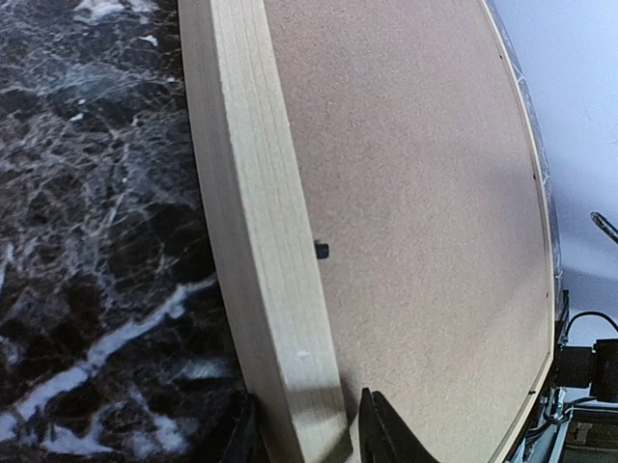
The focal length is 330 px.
**Given the surface at (x=503, y=438) and the surface at (x=343, y=40), return the one closer to the camera. Use a full sentence.**
In this photo, of the surface at (x=503, y=438) and the surface at (x=343, y=40), the one closer to the camera is the surface at (x=343, y=40).

**From this vantage point, how far off is the surface at (x=24, y=120)? Use a full sentence.**
From where the picture was taken, the surface at (x=24, y=120) is about 6.3 cm away.

**What's the range from the camera to the surface at (x=205, y=180)? Use a full sentence.**
The distance from the camera to the surface at (x=205, y=180) is 9.1 cm.

**How far from the camera would you say the surface at (x=256, y=112) is? Use a full sentence.**
The range from the camera to the surface at (x=256, y=112) is 8.0 cm.

**For this photo, is the surface at (x=383, y=102) or the surface at (x=185, y=219) closer to the camera? Use a full sentence.**
When the surface at (x=383, y=102) and the surface at (x=185, y=219) are compared by distance to the camera, the closer is the surface at (x=185, y=219).

